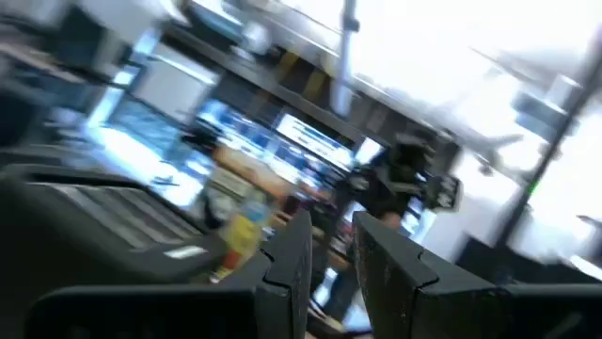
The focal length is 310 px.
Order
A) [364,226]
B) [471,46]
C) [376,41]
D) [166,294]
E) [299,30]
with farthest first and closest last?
[299,30] > [376,41] > [471,46] > [364,226] > [166,294]

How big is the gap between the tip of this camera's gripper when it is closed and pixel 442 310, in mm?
62

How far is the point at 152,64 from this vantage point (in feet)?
13.53

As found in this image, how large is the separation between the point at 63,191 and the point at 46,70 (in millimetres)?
3430

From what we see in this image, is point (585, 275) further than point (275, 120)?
No

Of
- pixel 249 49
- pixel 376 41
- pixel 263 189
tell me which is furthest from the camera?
pixel 249 49

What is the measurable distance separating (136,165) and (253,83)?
73.30 inches

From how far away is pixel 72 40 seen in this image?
321.4 cm

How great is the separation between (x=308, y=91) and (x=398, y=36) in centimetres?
149.4

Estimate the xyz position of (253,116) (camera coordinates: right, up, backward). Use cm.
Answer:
(-69.8, 77.8, -421.3)

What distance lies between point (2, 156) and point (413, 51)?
3796 millimetres

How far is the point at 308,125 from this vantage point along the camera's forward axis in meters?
4.22

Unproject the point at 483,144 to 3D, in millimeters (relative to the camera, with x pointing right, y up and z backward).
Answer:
(2350, 369, -3978)

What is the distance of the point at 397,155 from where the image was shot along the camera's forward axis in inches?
20.05

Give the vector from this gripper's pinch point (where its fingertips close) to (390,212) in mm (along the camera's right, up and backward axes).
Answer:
(128, -44, -375)

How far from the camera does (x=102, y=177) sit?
0.44 m

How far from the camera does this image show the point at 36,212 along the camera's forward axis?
0.29 meters

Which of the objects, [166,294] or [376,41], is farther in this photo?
[376,41]

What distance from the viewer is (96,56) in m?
3.48

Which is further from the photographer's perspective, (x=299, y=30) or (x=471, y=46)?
(x=299, y=30)

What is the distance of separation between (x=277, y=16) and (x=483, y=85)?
8.349 feet

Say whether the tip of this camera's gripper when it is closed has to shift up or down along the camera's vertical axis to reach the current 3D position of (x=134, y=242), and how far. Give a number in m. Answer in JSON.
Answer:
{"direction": "down", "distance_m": 0.058}

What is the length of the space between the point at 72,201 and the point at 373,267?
1.255 feet

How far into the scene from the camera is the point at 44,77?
2.88 metres

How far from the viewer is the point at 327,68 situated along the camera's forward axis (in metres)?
4.23

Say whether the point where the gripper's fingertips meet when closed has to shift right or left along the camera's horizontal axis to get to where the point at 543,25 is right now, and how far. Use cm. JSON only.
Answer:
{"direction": "right", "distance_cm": 190.0}

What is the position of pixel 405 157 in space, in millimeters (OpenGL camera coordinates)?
(169, 25, -507)
